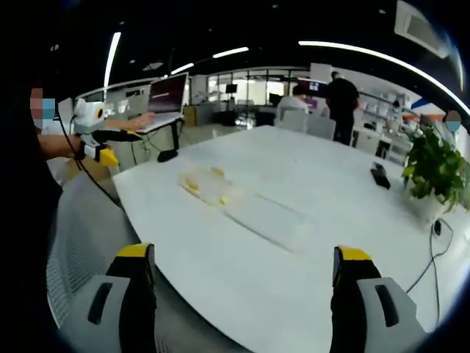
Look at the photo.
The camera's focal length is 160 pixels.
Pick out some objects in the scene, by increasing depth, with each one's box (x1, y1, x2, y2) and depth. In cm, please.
- black computer mouse: [157, 149, 178, 163], 60.1 cm
- laptop: [137, 73, 188, 134], 72.6 cm
- white chair: [307, 114, 336, 140], 109.9 cm
- white chair: [279, 110, 308, 133], 117.5 cm
- white chair: [355, 131, 380, 155], 211.5 cm
- black monitor: [308, 82, 328, 98], 272.1 cm
- black monitor: [225, 85, 237, 93], 463.3 cm
- black monitor: [269, 93, 283, 106], 474.3 cm

